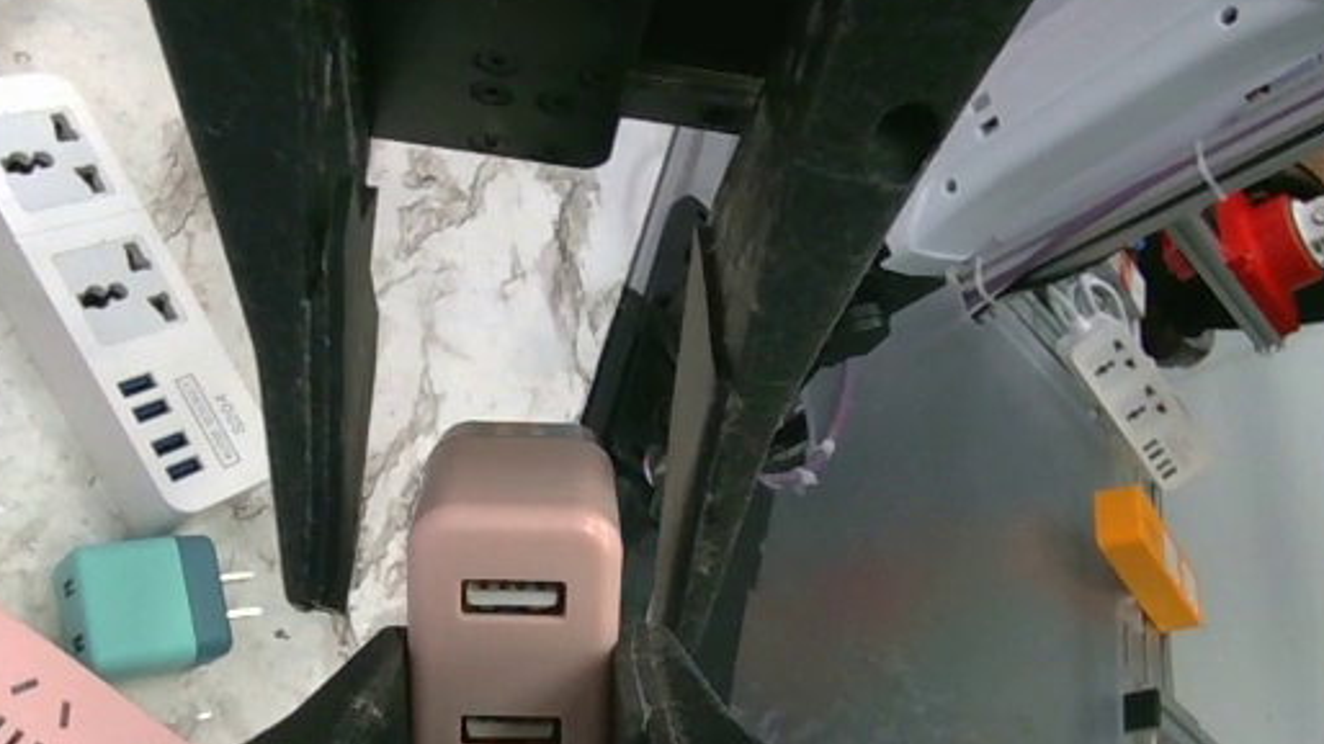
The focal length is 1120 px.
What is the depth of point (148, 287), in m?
0.378
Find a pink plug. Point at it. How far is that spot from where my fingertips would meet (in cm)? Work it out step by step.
Where the fingertips would meet: at (514, 649), depth ≈ 14.9 cm
Pink plug: at (516, 575), depth ≈ 13.2 cm
Forward = object depth − fingertip depth = 13.2 − 14.9 = -1.7 cm
Right of the fingertips ≈ 0.1 cm
Down from the fingertips ≈ -1.1 cm
Straight-line distance = √(forward² + right² + down²) = √((-1.7)² + 0.1² + (-1.1)²) = 2.0 cm
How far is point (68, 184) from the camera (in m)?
0.370
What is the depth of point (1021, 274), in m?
0.869
